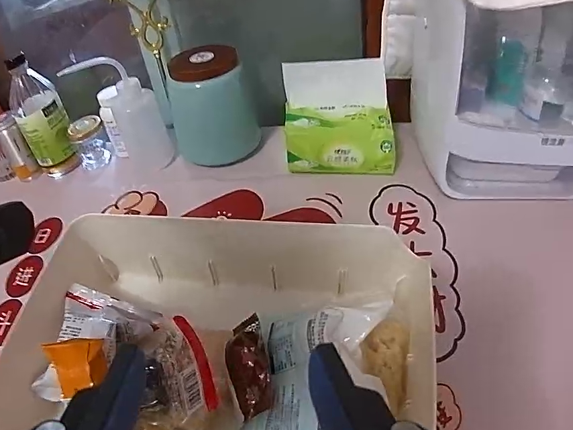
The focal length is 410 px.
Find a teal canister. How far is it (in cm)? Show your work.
Pixel: (215, 124)
Edge pixels: (173, 115), (249, 96)
Span in pixels = √((249 − 173)² + (115 − 96)²) = 78 px
Physical span ≈ 9.7 cm
Distance = focal length × physical span / span in pixels = 410 × 9.7 / 78 = 51.0 cm
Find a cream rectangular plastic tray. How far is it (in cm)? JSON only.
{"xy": [211, 272], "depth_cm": 38.7}
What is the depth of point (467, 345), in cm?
30.7
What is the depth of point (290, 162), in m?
0.477
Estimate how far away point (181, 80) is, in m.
0.453
